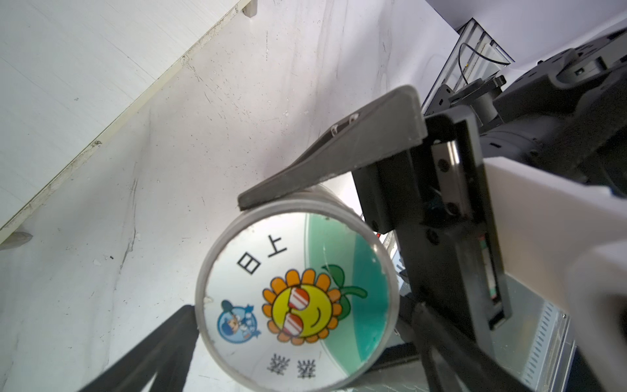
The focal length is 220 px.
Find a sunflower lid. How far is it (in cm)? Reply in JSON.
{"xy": [299, 289], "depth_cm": 9.0}
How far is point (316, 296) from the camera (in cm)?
9.1
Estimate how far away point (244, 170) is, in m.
0.358
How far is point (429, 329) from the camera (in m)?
0.086
